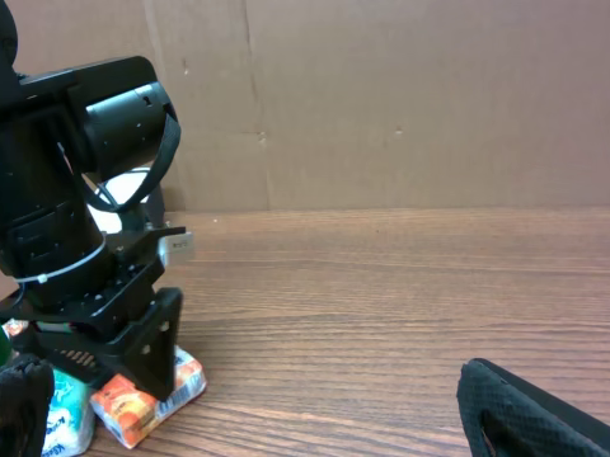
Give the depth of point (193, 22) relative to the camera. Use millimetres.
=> The depth is 550 millimetres.
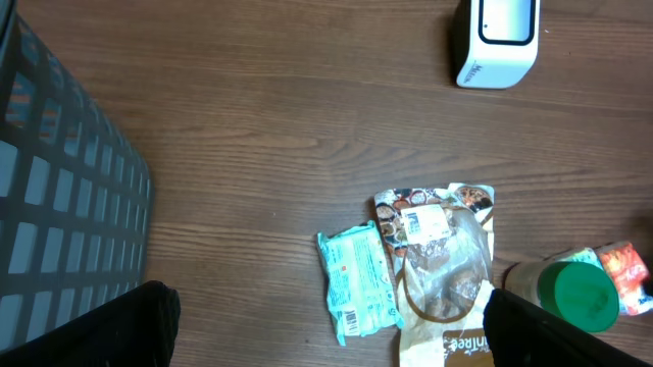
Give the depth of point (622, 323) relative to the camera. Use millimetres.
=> The depth is 397 millimetres.
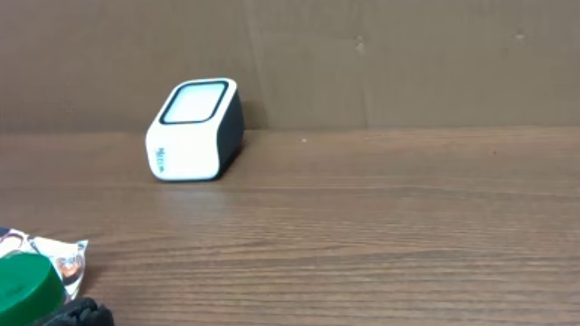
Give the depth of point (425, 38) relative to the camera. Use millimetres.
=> The depth is 566 millimetres.
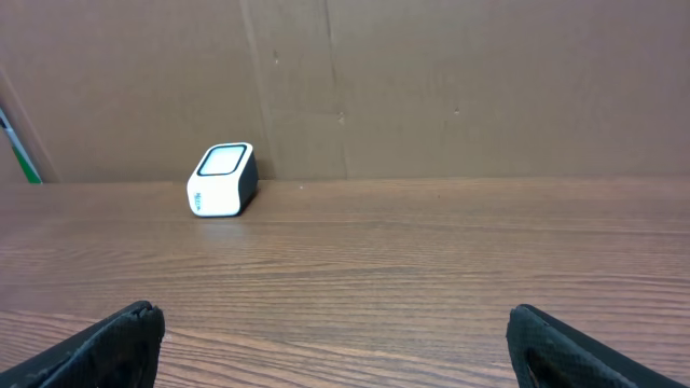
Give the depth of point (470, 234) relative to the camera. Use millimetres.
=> The depth is 446 millimetres.
